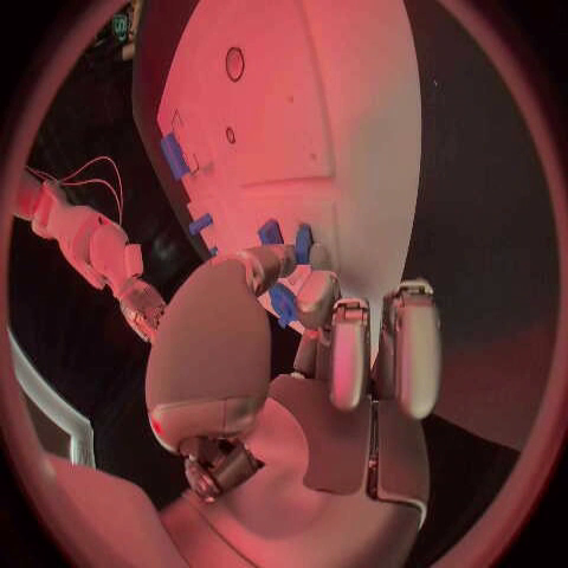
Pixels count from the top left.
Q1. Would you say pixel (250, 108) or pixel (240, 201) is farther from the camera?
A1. pixel (240, 201)

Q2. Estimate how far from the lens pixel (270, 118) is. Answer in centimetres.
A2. about 9.1 centimetres

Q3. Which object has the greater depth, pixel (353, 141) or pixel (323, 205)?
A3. pixel (323, 205)

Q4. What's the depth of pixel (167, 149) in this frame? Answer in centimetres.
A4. about 17.6 centimetres

